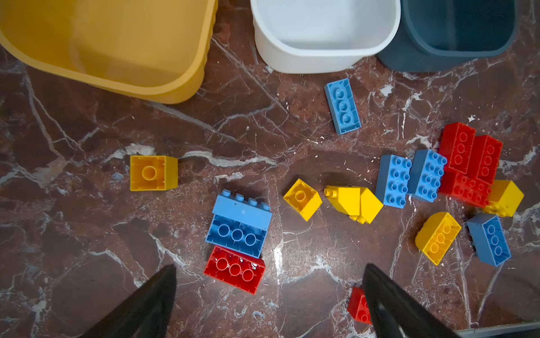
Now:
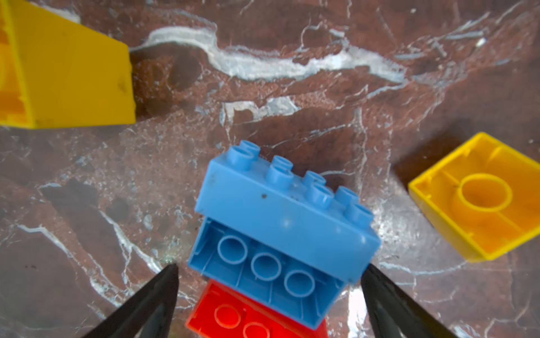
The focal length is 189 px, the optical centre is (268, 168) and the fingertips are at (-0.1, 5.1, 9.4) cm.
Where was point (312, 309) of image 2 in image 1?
[256, 249]
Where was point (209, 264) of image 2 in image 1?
[214, 239]
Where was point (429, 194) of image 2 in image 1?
[288, 199]
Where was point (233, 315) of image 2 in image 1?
[224, 263]
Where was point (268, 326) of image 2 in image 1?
[240, 264]
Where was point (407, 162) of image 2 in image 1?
[283, 190]
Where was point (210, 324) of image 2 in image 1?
[214, 271]
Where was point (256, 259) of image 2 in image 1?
[233, 232]
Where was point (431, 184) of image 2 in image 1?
[289, 196]
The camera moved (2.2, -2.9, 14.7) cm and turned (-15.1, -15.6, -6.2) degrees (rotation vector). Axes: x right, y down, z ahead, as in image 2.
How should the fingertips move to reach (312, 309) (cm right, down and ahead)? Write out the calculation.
Match in image 1: (256, 249)
Lens distortion: small
Corrected for the turn = (256, 249) rotated by (15.1, 15.6, 6.2) degrees = (302, 197)
Parallax in y = 197 - 309 = -112 px
Pixels from centre = 197 - 168 = 29 px
Depth = (focal length * move down - pixels from centre * move ahead) / parallax = (189 * (-2.9) - 29 * 14.7) / (-112) = (-548.1 - 426.3) / (-112) = -974.4 / (-112) = 8.7 cm
Right of the camera ≈ 2.0 cm
Down from the camera ≈ 6.1 cm
From the fingertips = (right, down, depth) - fingertips = (2.0, 6.1, 8.7) - (-0.1, 5.1, 9.4) = (2.1, 1.0, -0.7) cm
Between the fingers? maybe
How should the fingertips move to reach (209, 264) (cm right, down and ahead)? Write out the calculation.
Match in image 1: (214, 239)
Lens distortion: small
Corrected for the turn = (214, 239) rotated by (15.1, 15.6, 6.2) degrees = (264, 181)
Parallax in y = 181 - 264 = -83 px
Pixels from centre = 181 - 168 = 13 px
Depth = (focal length * move down - pixels from centre * move ahead) / parallax = (189 * (-2.9) - 13 * 14.7) / (-83) = (-548.1 - 191.1) / (-83) = -739.2 / (-83) = 8.9 cm
Right of the camera ≈ -2.8 cm
Down from the camera ≈ 4.2 cm
From the fingertips = (right, down, depth) - fingertips = (-2.8, 4.2, 8.9) - (-0.1, 5.1, 9.4) = (-2.7, -0.9, -0.5) cm
Between the fingers? maybe
